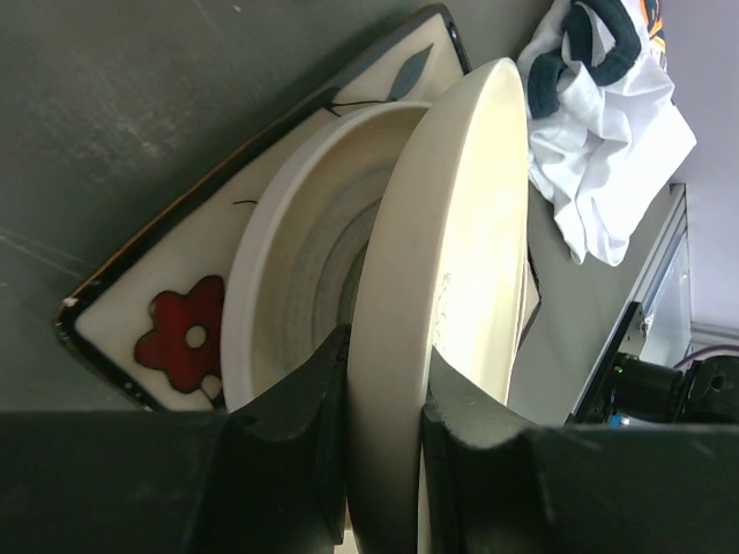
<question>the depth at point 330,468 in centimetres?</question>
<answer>7.1 cm</answer>
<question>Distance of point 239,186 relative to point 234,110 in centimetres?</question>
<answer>3.3 cm</answer>
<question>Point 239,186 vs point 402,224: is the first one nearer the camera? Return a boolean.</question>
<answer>false</answer>
